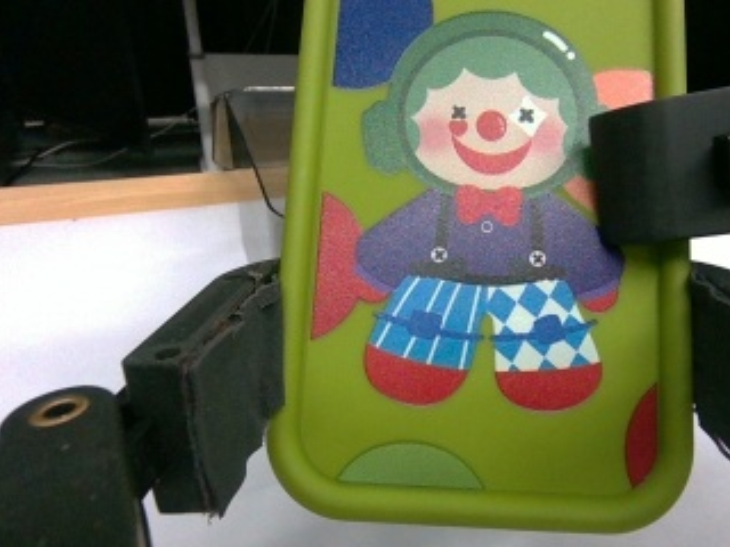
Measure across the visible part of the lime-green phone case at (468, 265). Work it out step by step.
Real size ≈ 8.1 cm
Opposite edges: (284, 265), (687, 265)
Apparent size = 687 − 284 = 403 px
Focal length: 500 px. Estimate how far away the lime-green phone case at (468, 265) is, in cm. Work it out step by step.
Distance = focal length × real size ÷ apparent size = 500 × 8.1 ÷ 403 = 10.0 cm
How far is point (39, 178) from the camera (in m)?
1.47
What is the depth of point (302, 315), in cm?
10.2
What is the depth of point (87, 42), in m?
1.27
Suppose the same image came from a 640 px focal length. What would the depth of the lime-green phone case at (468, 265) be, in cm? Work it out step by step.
Distance = focal length × real size ÷ apparent size = 640 × 8.1 ÷ 403 = 12.9 cm
